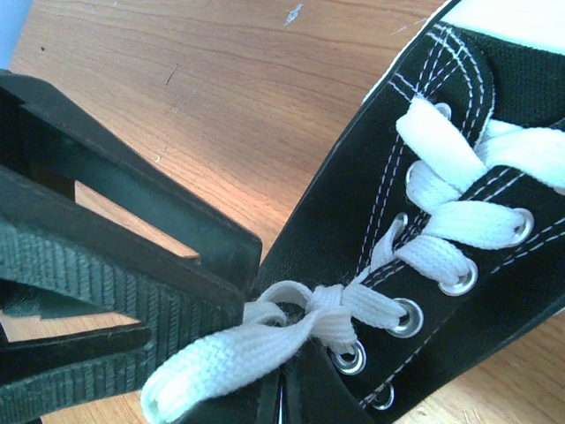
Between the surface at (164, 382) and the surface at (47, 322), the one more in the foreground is the surface at (164, 382).
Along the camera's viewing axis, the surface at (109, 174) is 7.8cm out.
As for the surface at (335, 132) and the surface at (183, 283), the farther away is the surface at (335, 132).
